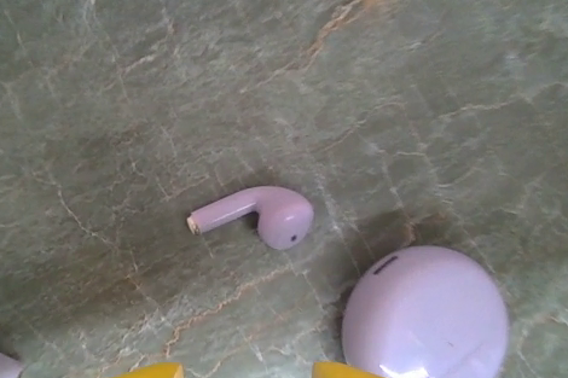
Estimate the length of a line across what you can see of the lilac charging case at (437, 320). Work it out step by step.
Real size: about 4.7 cm
Edge pixels: (354, 291), (507, 345)
Size in pixels = sqrt((507 - 354)^2 + (345 - 291)^2) = 162 px
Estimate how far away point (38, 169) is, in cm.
11.7
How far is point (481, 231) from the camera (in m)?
0.153
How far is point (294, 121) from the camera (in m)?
0.134
